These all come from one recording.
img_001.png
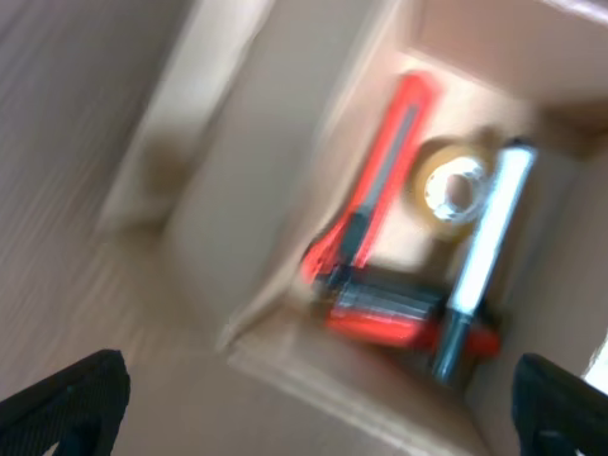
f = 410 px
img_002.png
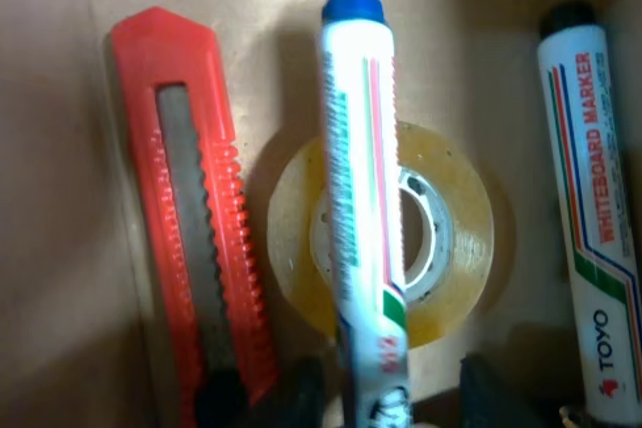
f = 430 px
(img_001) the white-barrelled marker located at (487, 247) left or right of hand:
right
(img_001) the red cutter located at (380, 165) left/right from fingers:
44 mm to the right
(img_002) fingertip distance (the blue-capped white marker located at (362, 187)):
44 mm
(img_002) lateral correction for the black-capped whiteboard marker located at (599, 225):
right
